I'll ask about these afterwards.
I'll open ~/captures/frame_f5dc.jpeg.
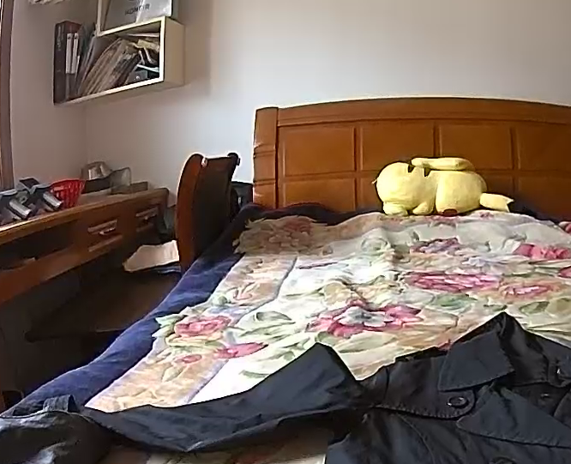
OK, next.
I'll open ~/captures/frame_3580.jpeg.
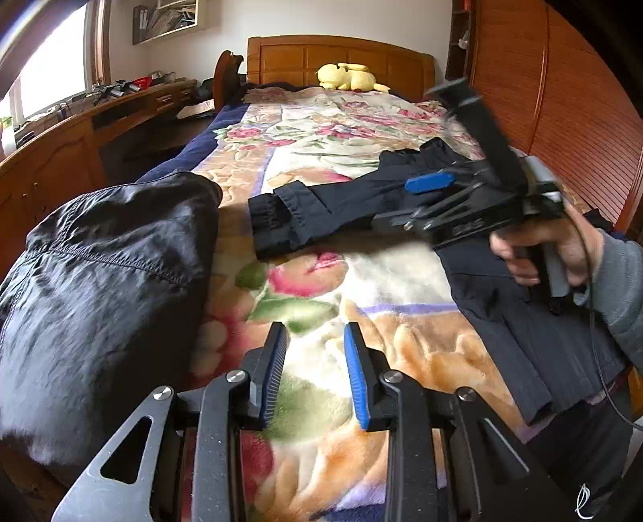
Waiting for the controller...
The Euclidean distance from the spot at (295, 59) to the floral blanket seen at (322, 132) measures 1.28 m.
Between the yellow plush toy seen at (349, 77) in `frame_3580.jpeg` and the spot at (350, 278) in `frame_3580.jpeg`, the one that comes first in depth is the spot at (350, 278) in `frame_3580.jpeg`.
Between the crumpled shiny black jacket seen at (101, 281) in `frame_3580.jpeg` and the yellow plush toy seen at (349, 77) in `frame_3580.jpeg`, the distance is 1.69 m.
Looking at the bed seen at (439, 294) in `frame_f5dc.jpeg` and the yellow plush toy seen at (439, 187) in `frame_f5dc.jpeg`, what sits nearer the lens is the bed.
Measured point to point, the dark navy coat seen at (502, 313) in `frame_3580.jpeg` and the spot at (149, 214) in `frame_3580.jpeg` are 0.37 m apart.
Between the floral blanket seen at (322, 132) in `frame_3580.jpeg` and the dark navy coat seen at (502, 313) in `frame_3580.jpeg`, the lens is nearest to the dark navy coat.
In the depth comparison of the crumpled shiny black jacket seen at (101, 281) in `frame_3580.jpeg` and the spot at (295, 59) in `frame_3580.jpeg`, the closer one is the crumpled shiny black jacket seen at (101, 281) in `frame_3580.jpeg`.
